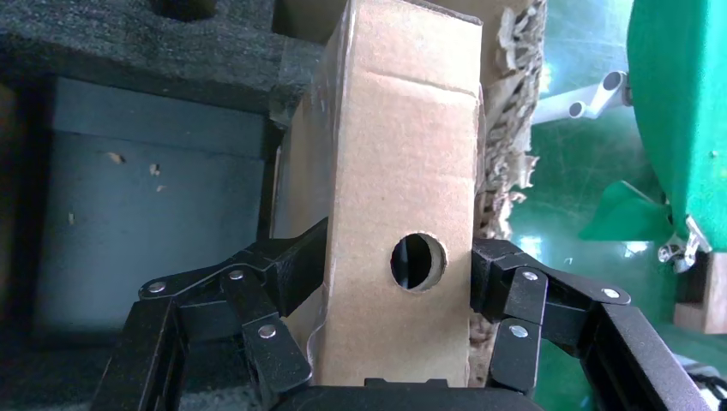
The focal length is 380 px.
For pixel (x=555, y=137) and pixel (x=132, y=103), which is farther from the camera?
pixel (x=555, y=137)
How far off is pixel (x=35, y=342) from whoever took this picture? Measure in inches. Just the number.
11.9
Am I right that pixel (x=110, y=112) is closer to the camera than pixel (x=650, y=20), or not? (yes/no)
yes
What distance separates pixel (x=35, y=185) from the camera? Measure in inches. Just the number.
11.7
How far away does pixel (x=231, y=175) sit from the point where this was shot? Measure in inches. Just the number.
13.7
